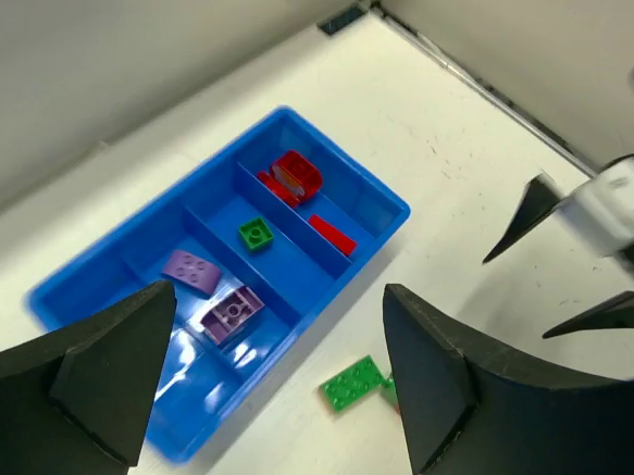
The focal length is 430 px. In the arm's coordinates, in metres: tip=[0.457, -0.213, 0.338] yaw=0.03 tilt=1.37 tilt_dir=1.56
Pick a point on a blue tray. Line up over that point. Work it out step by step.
Blue tray: pixel (296, 275)
Going straight down, the gripper lands at: (233, 394)
Offset right in the image ≈ 0.067 m
Offset up in the image ≈ 0.147 m
Image right, in the arm's axes = (cos(yaw), sin(yaw)) = (cos(0.03), sin(0.03)) = (1.000, 0.030)
Image up, in the arm's axes = (-sin(yaw), cos(yaw)) = (-0.030, 1.000)
Move = offset right * image right + offset up * image up = 0.067 * (1.000, 0.030) + 0.147 * (-0.030, 1.000) = (0.063, 0.149) m
Target = tip + move = (0.457, -0.213) + (0.063, 0.149) = (0.520, -0.064) m
Distance to move = sqrt(0.063^2 + 0.149^2) = 0.162 m
Lined up before the move (within 0.02 m)? 0.162 >= 0.02, so no
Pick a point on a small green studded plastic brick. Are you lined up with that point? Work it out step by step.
Small green studded plastic brick: pixel (361, 378)
Going straight down, the gripper lands at: (233, 394)
Offset right in the image ≈ 0.134 m
Offset up in the image ≈ 0.027 m
Image right, in the arm's axes = (cos(yaw), sin(yaw)) = (cos(0.03), sin(0.03)) = (1.000, 0.030)
Image up, in the arm's axes = (-sin(yaw), cos(yaw)) = (-0.030, 1.000)
Move = offset right * image right + offset up * image up = 0.134 * (1.000, 0.030) + 0.027 * (-0.030, 1.000) = (0.133, 0.031) m
Target = tip + move = (0.457, -0.213) + (0.133, 0.031) = (0.590, -0.182) m
Distance to move = sqrt(0.133^2 + 0.031^2) = 0.137 m
Lined up (within 0.02 m)? 0.137 >= 0.02, so no
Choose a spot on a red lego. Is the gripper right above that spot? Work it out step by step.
Red lego: pixel (339, 240)
Going straight down, the gripper lands at: (233, 394)
Offset right in the image ≈ 0.112 m
Offset up in the image ≈ 0.180 m
Image right, in the arm's axes = (cos(yaw), sin(yaw)) = (cos(0.03), sin(0.03)) = (1.000, 0.030)
Image up, in the arm's axes = (-sin(yaw), cos(yaw)) = (-0.030, 1.000)
Move = offset right * image right + offset up * image up = 0.112 * (1.000, 0.030) + 0.180 * (-0.030, 1.000) = (0.107, 0.183) m
Target = tip + move = (0.457, -0.213) + (0.107, 0.183) = (0.564, -0.030) m
Distance to move = sqrt(0.107^2 + 0.183^2) = 0.212 m
Lined up (within 0.02 m)? 0.212 >= 0.02, so no
